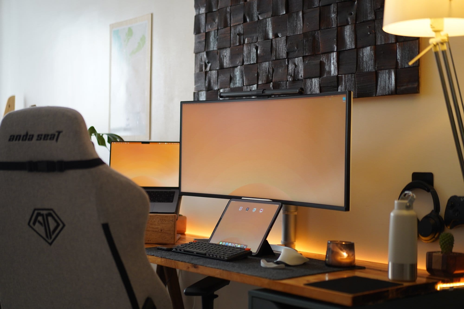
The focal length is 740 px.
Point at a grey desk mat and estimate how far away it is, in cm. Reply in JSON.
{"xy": [252, 265], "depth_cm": 253.7}
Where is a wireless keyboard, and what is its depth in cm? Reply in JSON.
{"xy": [213, 250], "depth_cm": 269.2}
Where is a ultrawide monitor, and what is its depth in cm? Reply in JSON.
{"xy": [268, 149], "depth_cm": 289.8}
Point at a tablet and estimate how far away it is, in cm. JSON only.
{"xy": [246, 224], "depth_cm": 284.6}
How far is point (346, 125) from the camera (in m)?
2.659
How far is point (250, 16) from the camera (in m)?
3.268
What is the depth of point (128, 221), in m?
2.096
